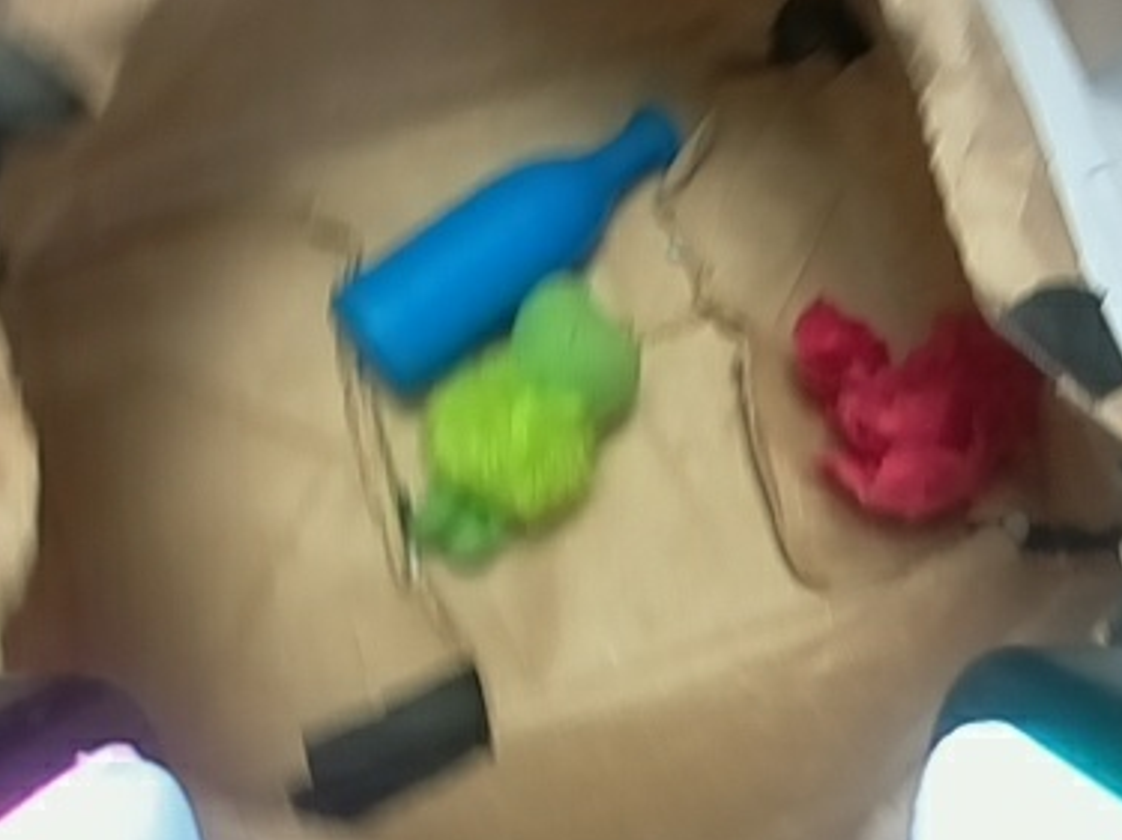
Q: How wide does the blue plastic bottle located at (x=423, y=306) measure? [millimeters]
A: 29 millimeters.
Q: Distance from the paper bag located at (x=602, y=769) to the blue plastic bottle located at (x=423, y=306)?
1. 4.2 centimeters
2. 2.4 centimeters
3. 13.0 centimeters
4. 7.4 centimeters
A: 3
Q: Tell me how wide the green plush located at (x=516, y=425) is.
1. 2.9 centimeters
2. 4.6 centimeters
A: 2
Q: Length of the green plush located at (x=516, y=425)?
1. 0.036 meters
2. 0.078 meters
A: 2
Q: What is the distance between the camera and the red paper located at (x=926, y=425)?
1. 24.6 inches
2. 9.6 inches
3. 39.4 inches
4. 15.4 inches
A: 2
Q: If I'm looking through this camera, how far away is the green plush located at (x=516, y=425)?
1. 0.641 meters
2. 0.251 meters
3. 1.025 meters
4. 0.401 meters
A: 2
